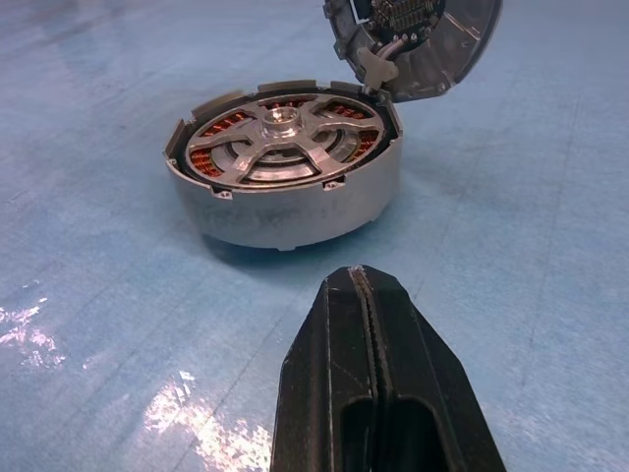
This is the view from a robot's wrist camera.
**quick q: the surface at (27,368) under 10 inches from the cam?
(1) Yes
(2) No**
(1)

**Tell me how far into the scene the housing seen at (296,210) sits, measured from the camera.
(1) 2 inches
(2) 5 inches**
(2)

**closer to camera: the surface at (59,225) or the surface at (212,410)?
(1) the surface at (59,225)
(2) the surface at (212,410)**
(2)

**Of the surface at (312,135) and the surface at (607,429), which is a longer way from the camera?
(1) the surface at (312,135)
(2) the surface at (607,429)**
(1)

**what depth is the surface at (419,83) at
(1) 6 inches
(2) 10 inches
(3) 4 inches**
(1)

